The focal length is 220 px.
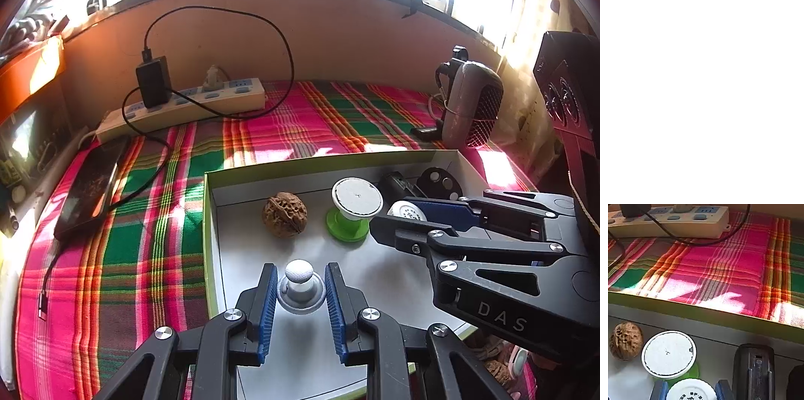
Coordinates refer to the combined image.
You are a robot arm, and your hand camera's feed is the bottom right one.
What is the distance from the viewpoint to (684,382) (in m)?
0.106

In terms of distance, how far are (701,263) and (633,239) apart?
5.64 inches

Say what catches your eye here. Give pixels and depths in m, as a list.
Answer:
- walnut (626, 340): 0.147 m

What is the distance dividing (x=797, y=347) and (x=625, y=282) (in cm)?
19.2

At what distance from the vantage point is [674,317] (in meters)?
0.164

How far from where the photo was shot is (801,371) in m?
0.127

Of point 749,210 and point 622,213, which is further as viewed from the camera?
point 749,210

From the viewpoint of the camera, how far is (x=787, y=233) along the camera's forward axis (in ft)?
1.005

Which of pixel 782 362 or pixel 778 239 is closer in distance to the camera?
pixel 782 362

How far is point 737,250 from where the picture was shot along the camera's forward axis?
0.271 metres

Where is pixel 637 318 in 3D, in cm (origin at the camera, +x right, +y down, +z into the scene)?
(-5.9, 1.4, 18.2)

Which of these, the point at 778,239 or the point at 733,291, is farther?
the point at 778,239

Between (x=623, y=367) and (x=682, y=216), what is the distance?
23.9 centimetres

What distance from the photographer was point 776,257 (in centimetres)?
25.8

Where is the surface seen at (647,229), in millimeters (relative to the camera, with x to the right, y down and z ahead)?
(-88, -114, 315)

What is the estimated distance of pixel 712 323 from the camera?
154 mm

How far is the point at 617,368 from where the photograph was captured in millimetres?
155

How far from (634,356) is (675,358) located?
0.146 ft
